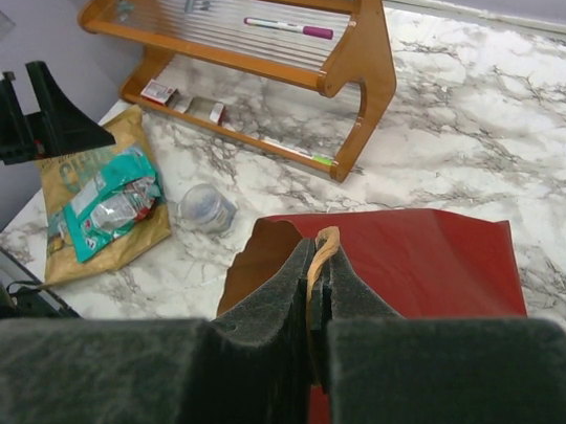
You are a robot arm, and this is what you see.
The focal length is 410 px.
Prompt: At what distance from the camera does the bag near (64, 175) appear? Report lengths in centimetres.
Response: 69

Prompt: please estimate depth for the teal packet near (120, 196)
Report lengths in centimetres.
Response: 63

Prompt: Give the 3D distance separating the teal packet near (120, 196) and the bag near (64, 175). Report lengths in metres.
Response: 0.14

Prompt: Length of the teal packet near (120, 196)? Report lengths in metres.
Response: 0.17

